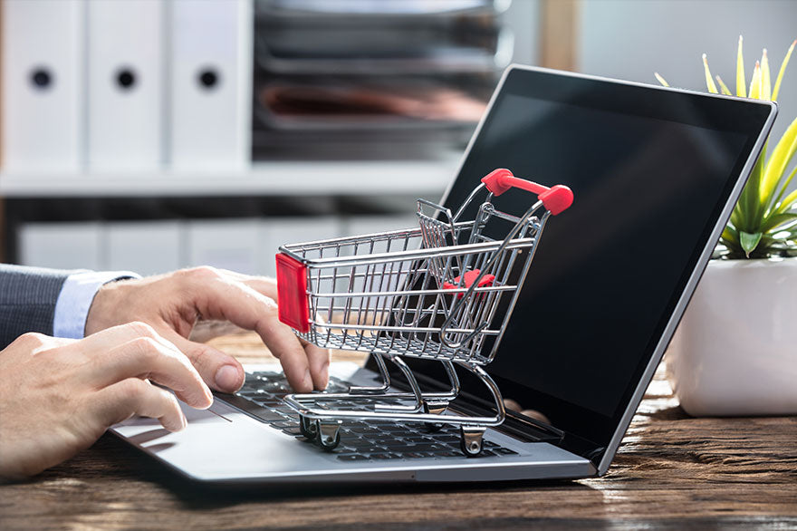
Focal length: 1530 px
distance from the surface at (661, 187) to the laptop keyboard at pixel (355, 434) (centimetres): 18.2
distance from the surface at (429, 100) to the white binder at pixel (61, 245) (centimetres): 46.1
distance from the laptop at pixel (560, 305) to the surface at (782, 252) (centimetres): 13.2
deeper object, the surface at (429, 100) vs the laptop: surface at (429, 100)
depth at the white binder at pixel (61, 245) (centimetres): 150.1
